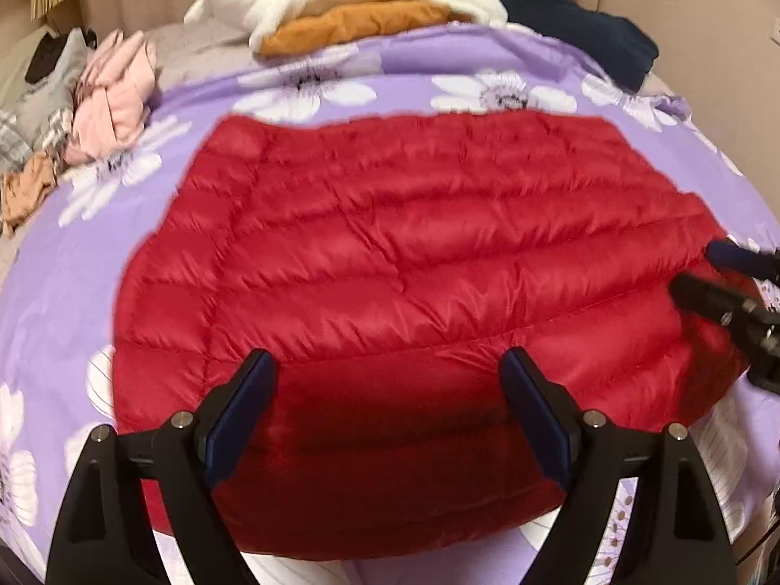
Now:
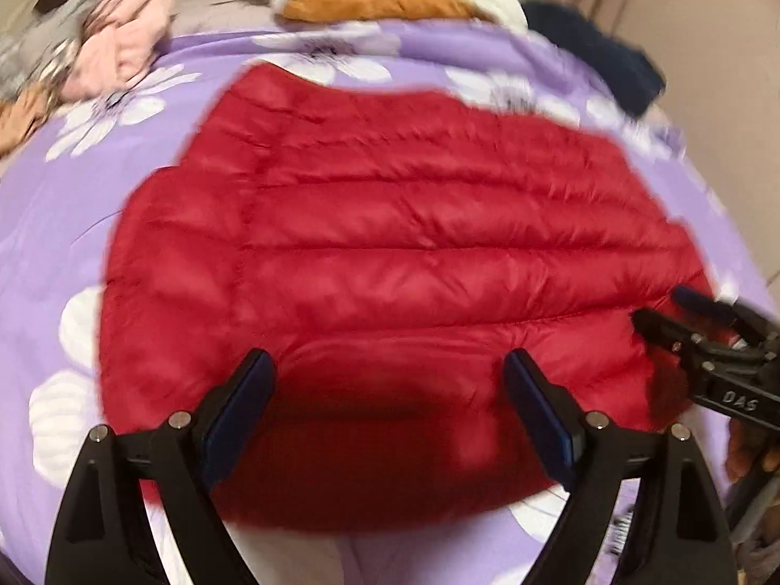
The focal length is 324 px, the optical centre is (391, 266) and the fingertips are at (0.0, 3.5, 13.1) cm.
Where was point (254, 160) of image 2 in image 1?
[227, 211]
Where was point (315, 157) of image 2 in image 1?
[282, 200]
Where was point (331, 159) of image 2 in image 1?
[296, 199]
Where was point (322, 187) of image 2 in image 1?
[289, 228]
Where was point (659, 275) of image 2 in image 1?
[668, 252]
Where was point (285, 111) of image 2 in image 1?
[257, 158]
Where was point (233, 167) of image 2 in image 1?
[209, 221]
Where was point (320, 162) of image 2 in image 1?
[286, 204]
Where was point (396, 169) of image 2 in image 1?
[354, 200]
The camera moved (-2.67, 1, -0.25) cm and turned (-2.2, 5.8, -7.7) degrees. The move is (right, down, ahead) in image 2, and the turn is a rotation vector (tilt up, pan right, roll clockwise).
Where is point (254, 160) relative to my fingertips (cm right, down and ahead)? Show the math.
In image 1: (227, 211)
Lens distortion: large, but it has little effect on this depth
Without the rotation = (227, 211) rotated by (2.2, -5.8, 7.7) degrees = (192, 169)
Parallax in x = 192 - 254 = -62 px
Pixels from centre = 192 - 391 = -199 px
Depth = (focal length * move right - pixels from centre * move ahead) / parallax = (324 * (-2.67) - (-199) * (-0.25)) / (-62) = (-865.08 - 49.75) / (-62) = -914.83 / (-62) = 14.8 cm
Right of the camera: about -7.0 cm
Down from the camera: about -5.4 cm
From the fingertips = (right, down, depth) - fingertips = (-7.0, -5.4, 14.8) - (0.0, 3.5, 13.1) = (-7.0, -8.9, 1.7) cm
Is that point where the fingertips would close? no
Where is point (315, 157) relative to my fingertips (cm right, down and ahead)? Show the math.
In image 1: (282, 200)
Lens distortion: small
Without the rotation = (282, 200) rotated by (2.2, -5.8, 7.7) degrees = (254, 167)
Parallax in x = 254 - 315 = -61 px
Pixels from centre = 254 - 391 = -137 px
Depth = (focal length * move right - pixels from centre * move ahead) / parallax = (324 * (-2.67) - (-137) * (-0.25)) / (-61) = (-865.08 - 34.25) / (-61) = -899.33 / (-61) = 14.7 cm
Right of the camera: about -3.6 cm
Down from the camera: about -5.2 cm
From the fingertips = (right, down, depth) - fingertips = (-3.6, -5.2, 14.7) - (0.0, 3.5, 13.1) = (-3.6, -8.7, 1.6) cm
Is that point where the fingertips would close? no
